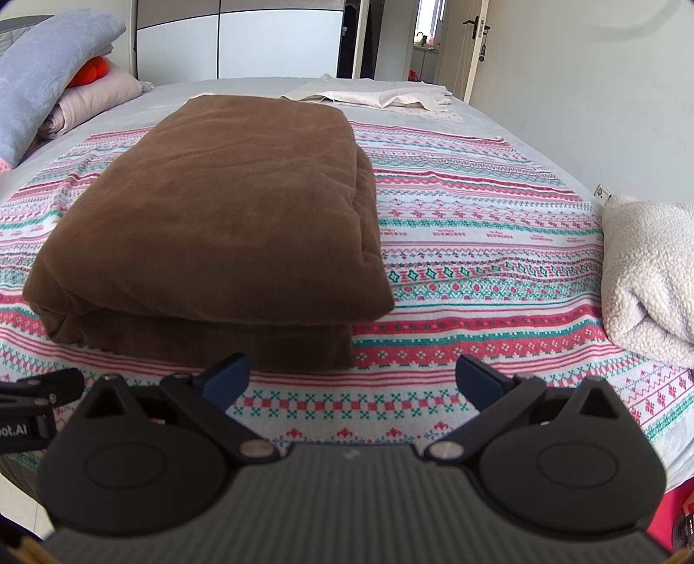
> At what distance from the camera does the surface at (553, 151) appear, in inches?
50.9 inches
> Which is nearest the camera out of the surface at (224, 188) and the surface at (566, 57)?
The surface at (224, 188)
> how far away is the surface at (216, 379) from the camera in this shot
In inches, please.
3.8 inches
